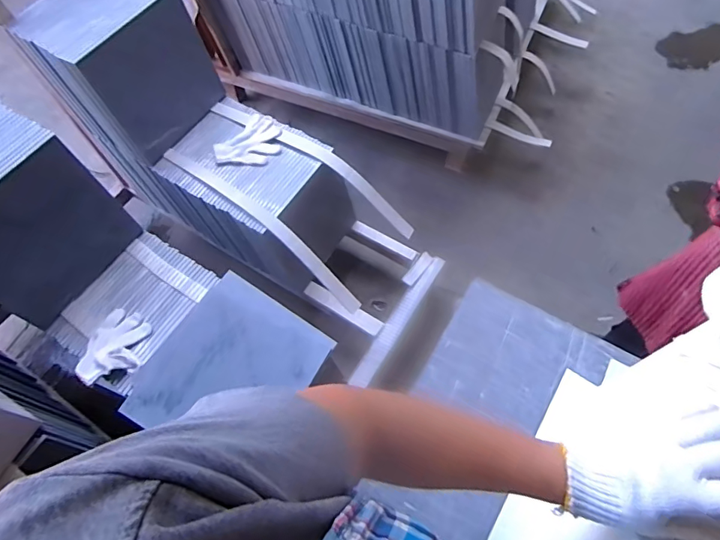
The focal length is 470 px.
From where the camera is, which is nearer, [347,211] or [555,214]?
[347,211]

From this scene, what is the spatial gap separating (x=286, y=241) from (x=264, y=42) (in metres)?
0.892

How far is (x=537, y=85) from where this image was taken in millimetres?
1924

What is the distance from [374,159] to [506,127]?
0.515 metres

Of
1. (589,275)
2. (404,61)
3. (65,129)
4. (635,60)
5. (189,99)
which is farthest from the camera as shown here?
(635,60)

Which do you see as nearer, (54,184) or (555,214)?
(54,184)

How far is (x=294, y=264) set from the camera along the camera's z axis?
138.5cm

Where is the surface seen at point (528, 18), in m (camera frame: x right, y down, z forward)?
(0.658, -0.983, 1.810)

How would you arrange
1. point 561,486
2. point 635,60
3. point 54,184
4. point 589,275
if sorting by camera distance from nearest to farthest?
point 561,486
point 54,184
point 589,275
point 635,60

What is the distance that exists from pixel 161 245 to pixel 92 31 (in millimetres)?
522

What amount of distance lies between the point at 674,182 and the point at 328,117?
1.318 metres

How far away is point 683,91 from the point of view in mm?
2011

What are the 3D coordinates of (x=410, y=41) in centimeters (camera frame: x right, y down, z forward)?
(14.9, -66.7, 135.5)

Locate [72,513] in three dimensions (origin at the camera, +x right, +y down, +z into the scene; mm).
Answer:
(-102, 87, 169)

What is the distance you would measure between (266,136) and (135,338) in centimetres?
60.4

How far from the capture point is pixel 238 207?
3.875 ft

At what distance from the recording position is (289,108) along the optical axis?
1908 mm

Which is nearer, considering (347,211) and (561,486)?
(561,486)

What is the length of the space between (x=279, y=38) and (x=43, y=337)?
1.312m

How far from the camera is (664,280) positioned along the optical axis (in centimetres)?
100.7

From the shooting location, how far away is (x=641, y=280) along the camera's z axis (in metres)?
1.074

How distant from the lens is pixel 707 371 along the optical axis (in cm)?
44.7

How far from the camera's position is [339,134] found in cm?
187.8
